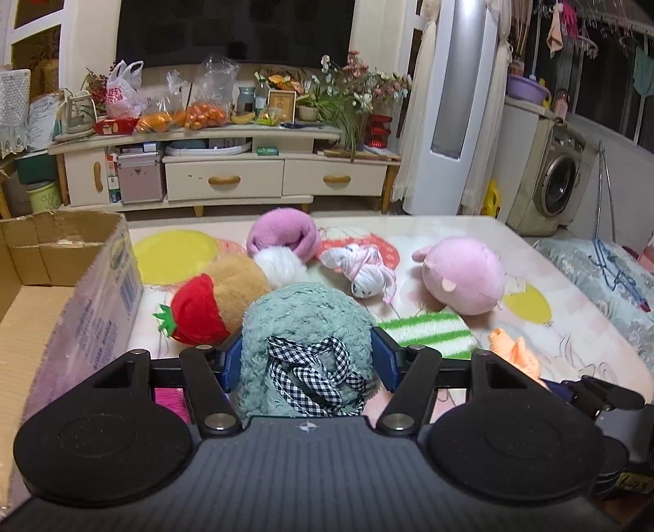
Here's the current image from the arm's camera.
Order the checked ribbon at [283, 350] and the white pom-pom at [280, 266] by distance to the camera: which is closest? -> The checked ribbon.
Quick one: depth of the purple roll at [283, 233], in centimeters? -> 30.9 cm.
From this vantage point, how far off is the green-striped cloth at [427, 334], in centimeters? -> 26.3 cm.
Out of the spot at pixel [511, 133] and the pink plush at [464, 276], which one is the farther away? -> The spot at pixel [511, 133].
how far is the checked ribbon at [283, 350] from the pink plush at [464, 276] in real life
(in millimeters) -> 221 mm.
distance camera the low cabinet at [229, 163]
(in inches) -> 40.5 in.
